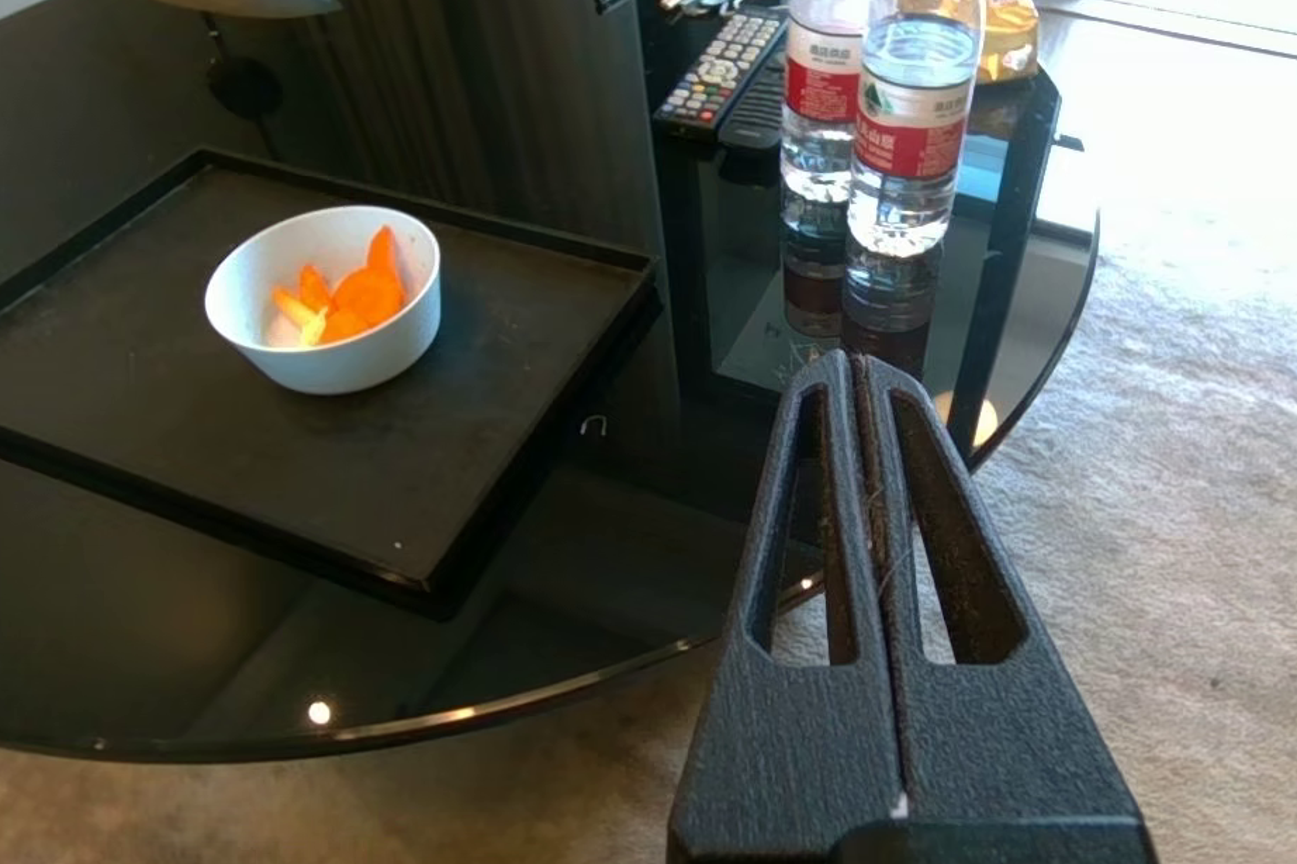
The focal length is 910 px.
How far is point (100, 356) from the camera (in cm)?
51.7
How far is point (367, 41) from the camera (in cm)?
77.8
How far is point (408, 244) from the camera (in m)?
0.533
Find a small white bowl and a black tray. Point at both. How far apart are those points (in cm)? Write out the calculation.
Small white bowl: pixel (324, 238), depth ≈ 53.3 cm
Black tray: pixel (80, 375), depth ≈ 50.7 cm
Difference in the image plane ≈ 15.0 cm
Depth difference = 53.3 − 50.7 = 2.6 cm
Distance = √(difference in the image plane² + depth difference²) = √(15.0² + 2.6²) = 15.2 cm
